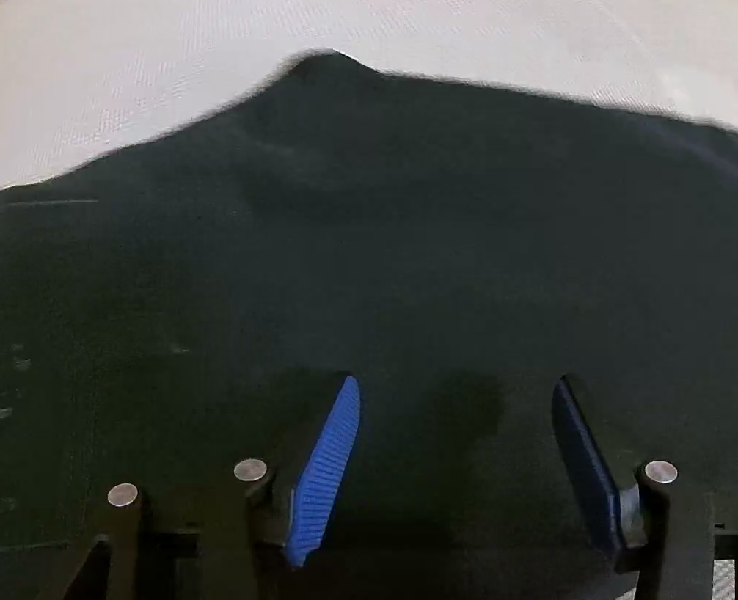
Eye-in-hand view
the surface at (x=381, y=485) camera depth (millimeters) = 125
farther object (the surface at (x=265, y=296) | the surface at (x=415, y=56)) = surface at (x=415, y=56)
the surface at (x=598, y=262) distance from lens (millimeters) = 162
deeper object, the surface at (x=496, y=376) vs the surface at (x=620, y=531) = surface at (x=496, y=376)
